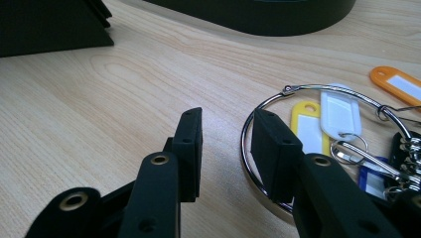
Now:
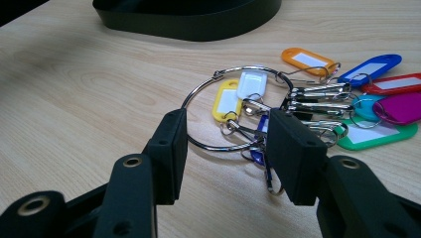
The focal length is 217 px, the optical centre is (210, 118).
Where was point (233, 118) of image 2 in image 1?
hidden
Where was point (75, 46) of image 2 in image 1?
hidden
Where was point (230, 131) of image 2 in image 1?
hidden
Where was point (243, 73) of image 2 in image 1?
[324, 95]
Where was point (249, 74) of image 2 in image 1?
[332, 97]
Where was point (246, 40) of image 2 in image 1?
[316, 42]
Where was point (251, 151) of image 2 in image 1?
hidden
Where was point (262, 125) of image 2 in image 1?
[365, 182]
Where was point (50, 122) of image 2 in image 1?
[49, 122]
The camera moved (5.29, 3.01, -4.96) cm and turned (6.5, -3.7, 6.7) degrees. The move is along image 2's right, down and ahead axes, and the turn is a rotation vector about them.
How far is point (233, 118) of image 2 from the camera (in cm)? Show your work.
In image 1: hidden, so can't triangulate
Depth ≈ 15.5 cm
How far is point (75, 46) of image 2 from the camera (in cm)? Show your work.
In image 1: hidden, so can't triangulate
Depth ≈ 31.1 cm
